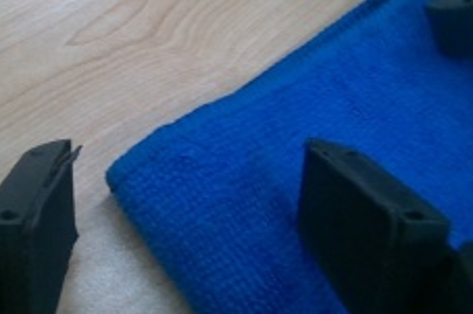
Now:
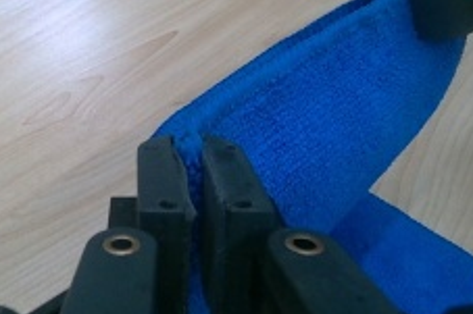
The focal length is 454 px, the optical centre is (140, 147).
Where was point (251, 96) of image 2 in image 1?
moved
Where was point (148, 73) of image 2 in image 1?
out of view
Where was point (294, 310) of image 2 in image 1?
on the gripper
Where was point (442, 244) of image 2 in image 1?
out of view
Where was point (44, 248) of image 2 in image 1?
[121, 306]
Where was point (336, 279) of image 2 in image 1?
on the gripper
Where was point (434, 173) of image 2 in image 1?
out of view
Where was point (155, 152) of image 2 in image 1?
on the gripper
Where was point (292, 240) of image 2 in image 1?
on the gripper
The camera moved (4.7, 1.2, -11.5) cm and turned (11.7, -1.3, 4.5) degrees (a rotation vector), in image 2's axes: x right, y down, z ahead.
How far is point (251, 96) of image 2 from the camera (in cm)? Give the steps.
Match in image 1: it moved, so can't triangulate
Estimated depth ≈ 11.1 cm
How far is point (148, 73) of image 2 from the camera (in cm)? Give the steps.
Match in image 1: out of view, so can't triangulate
Estimated depth ≈ 29.7 cm
